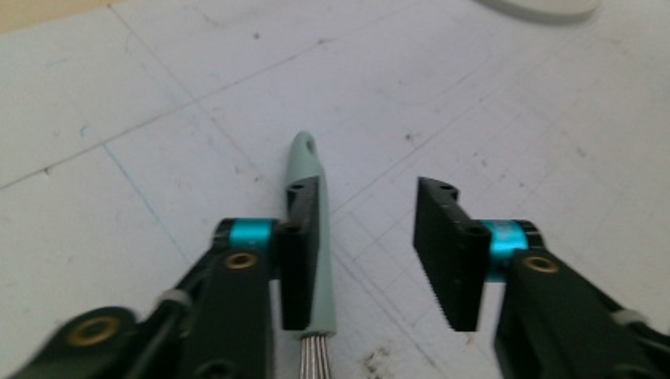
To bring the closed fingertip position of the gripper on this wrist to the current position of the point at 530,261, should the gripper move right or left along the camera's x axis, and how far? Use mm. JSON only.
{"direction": "right", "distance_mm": 31}

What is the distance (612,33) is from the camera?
38.6 centimetres

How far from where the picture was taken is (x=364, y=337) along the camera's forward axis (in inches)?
7.06

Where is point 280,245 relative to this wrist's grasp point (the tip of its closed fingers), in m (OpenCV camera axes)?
(-0.021, 0.004, -0.041)

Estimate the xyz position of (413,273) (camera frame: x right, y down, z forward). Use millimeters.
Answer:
(46, 50, 201)

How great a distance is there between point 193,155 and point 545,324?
0.210 m

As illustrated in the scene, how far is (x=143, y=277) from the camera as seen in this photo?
0.177 metres

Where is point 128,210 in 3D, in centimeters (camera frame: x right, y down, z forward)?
(-11.7, 1.2, 19.4)

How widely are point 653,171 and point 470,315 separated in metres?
0.307

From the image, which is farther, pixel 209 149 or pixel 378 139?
pixel 378 139

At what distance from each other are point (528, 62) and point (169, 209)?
13.43 inches

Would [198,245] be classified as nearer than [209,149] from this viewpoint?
Yes

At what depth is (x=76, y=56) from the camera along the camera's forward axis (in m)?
0.245

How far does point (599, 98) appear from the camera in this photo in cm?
31.9

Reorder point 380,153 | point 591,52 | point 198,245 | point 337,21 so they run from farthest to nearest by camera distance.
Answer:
point 591,52 → point 337,21 → point 380,153 → point 198,245

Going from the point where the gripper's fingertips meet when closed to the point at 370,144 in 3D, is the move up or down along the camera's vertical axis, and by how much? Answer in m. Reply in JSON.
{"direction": "up", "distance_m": 0.040}

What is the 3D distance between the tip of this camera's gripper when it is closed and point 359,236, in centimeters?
9.7

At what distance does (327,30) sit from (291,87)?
82 mm

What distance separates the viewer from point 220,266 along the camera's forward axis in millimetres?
63

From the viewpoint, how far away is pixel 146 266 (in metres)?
0.180

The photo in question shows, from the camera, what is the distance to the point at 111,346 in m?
0.048

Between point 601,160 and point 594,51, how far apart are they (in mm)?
162

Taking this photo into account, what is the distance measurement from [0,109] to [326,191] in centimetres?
20.9

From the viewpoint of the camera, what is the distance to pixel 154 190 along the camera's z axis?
0.665 feet

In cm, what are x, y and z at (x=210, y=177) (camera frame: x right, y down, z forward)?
(-7.7, -0.7, 21.3)

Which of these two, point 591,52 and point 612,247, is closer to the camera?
point 612,247

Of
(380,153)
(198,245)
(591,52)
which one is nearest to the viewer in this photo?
(198,245)
